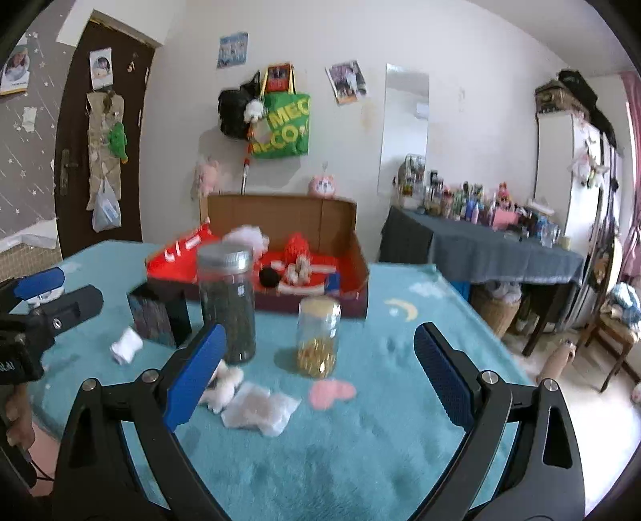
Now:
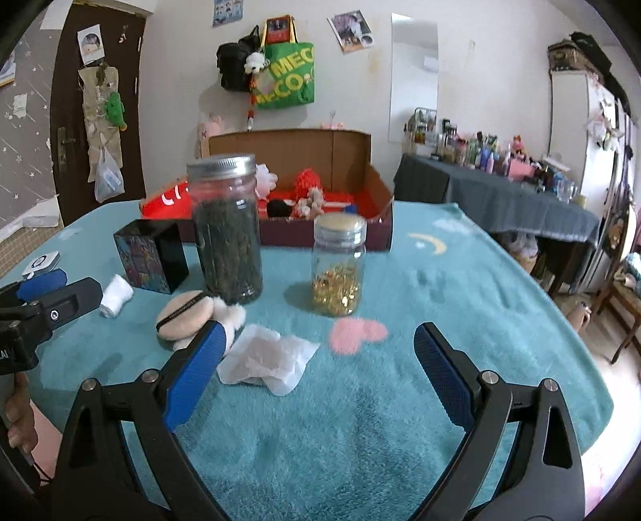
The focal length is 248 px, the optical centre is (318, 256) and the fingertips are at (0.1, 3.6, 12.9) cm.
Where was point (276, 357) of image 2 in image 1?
[267, 409]
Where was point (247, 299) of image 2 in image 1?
[244, 361]
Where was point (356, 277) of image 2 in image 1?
[332, 349]
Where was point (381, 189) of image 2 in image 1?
[361, 264]
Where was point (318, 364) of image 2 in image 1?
[299, 416]
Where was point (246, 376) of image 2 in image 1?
[244, 423]
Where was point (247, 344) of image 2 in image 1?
[244, 398]
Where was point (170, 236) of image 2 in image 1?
[178, 299]
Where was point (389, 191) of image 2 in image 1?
[367, 268]
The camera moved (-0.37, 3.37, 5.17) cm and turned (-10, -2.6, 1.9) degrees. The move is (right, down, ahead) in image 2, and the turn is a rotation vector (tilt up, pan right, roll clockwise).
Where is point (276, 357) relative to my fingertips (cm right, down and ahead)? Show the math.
Same point in image 1: (267, 409)
Lens distortion: too large to triangulate
Depth ≈ 14.6 cm
Right of the camera ≈ -2.6 cm
Down from the camera ≈ 6.4 cm
From the fingertips = (right, down, depth) − fingertips = (-2.6, 6.4, 14.6) − (0.1, 3.6, 12.9) = (-2.7, 2.8, 1.7) cm
Would closing now pinch that exact spot? no
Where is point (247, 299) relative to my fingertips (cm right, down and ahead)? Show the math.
Same point in image 1: (244, 361)
Lens distortion: too large to triangulate
Depth ≈ 21.6 cm
Right of the camera ≈ -6.4 cm
Down from the camera ≈ 4.0 cm
From the fingertips = (right, down, depth) − fingertips = (-6.4, 4.0, 21.6) − (0.1, 3.6, 12.9) = (-6.5, 0.4, 8.7) cm
Would closing now pinch that exact spot? no
